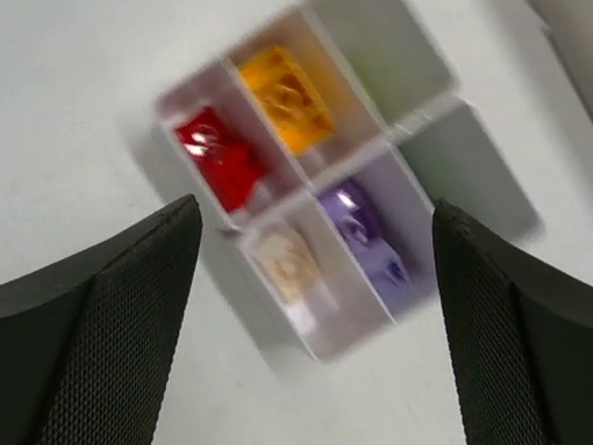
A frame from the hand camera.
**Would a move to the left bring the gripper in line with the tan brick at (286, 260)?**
Yep

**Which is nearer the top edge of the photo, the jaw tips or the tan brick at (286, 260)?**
The jaw tips

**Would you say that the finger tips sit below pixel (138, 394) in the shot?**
Nope

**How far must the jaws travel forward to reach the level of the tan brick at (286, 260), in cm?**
8.4 cm

